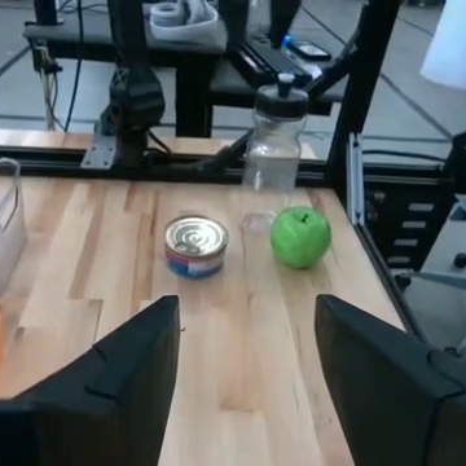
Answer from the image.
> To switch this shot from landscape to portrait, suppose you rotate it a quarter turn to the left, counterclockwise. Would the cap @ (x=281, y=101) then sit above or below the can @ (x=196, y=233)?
above
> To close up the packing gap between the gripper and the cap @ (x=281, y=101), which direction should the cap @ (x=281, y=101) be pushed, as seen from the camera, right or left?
left
